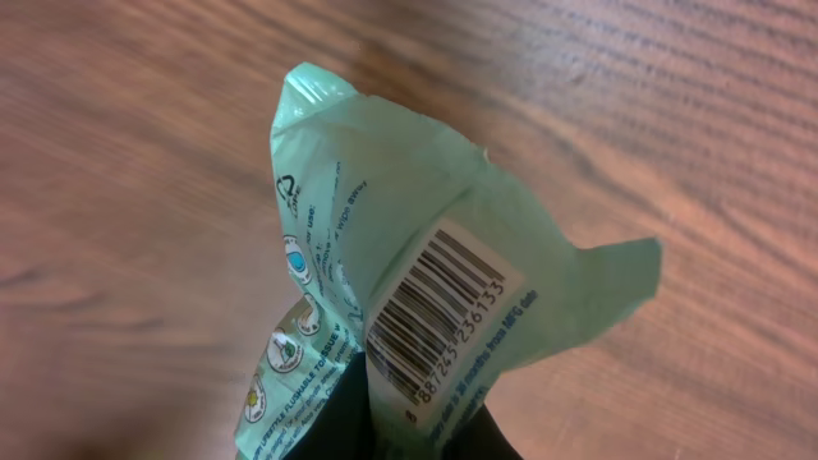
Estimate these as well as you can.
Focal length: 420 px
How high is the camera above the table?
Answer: About 6.5 inches
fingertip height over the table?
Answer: About 3.5 inches
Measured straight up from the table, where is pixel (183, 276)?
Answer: About 0.0 inches
